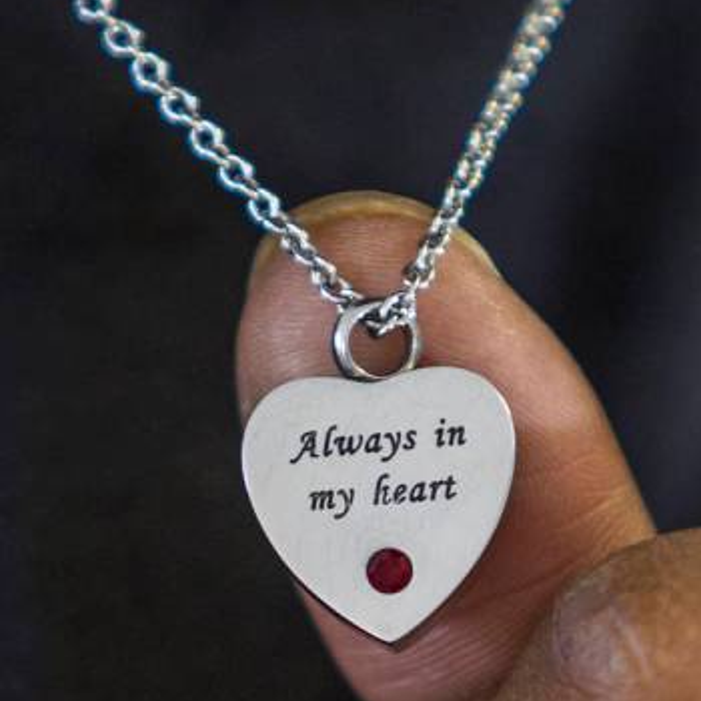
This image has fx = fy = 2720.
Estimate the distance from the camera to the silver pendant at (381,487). 7.6 inches
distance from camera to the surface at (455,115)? 9.3 inches
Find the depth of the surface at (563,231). 9.5 inches
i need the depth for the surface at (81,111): 9.0 inches
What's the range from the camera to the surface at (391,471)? 7.6 inches
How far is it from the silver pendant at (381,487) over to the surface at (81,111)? 2.2 inches
